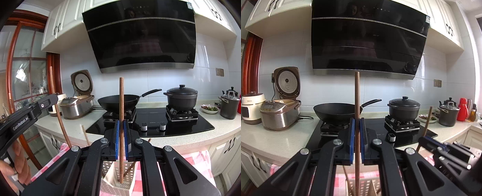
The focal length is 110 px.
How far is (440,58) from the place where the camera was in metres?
1.075

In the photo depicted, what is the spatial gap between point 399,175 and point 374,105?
953mm

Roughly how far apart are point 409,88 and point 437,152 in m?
1.033

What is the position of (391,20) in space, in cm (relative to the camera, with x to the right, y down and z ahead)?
(21.6, -53.6, 58.3)

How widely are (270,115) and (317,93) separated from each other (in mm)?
473

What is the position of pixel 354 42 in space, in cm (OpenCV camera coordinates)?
(-4.6, -38.1, 66.5)

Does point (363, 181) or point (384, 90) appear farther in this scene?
point (384, 90)

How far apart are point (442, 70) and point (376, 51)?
1074 millimetres

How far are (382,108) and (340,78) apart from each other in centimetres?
48.3

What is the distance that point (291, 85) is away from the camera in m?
0.733

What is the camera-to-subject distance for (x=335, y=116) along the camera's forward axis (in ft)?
1.726

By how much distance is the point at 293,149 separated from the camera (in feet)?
1.277

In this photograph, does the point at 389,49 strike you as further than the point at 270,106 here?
Yes

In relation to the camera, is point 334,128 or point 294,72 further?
point 294,72

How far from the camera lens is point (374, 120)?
868 mm

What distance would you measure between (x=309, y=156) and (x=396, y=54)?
85.2 centimetres

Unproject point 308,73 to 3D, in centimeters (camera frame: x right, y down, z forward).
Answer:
(-46.9, -21.5, 83.5)

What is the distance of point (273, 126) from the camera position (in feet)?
1.575

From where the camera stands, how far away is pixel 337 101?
922 mm

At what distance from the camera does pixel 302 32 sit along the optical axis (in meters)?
0.750

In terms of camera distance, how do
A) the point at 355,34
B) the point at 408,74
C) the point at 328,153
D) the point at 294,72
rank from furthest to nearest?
the point at 408,74, the point at 294,72, the point at 355,34, the point at 328,153

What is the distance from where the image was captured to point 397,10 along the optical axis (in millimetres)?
532

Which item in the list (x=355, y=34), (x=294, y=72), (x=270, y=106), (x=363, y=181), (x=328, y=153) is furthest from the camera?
(x=294, y=72)
